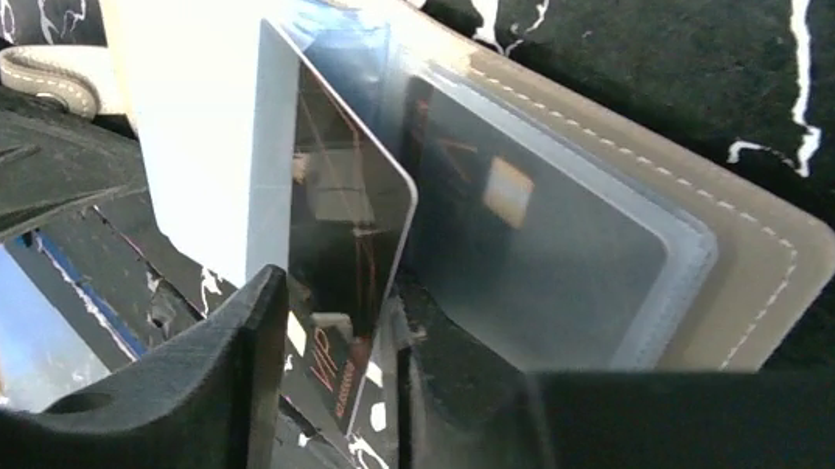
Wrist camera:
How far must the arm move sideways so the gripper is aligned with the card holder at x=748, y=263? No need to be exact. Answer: 6 centimeters right to line up with the card holder at x=748, y=263.
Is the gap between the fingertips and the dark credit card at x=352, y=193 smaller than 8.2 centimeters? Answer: yes
